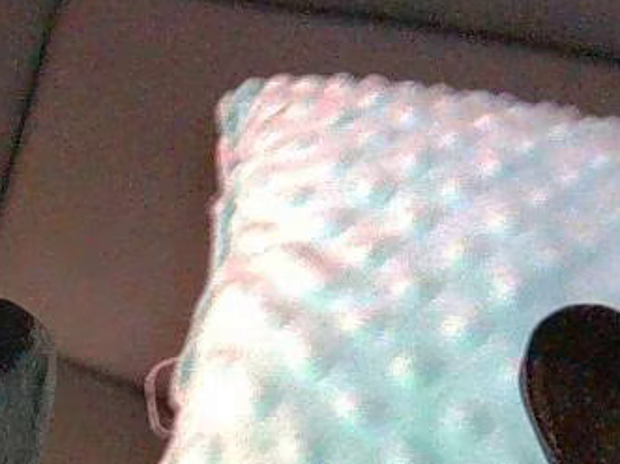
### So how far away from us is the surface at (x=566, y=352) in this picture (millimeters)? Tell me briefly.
Along the camera's viewing axis, the surface at (x=566, y=352) is 94 mm out.

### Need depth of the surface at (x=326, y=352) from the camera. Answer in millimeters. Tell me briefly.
The range from the camera to the surface at (x=326, y=352) is 213 mm.

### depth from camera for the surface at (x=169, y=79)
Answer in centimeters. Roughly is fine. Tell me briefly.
The camera sees the surface at (x=169, y=79) at a depth of 41 cm.

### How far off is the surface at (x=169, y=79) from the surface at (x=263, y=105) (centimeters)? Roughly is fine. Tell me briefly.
Straight-line distance, the surface at (x=263, y=105) to the surface at (x=169, y=79): 11 cm.

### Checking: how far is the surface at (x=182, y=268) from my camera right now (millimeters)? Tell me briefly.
Seen from the camera, the surface at (x=182, y=268) lies at a depth of 327 mm.

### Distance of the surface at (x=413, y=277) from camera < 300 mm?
Yes.

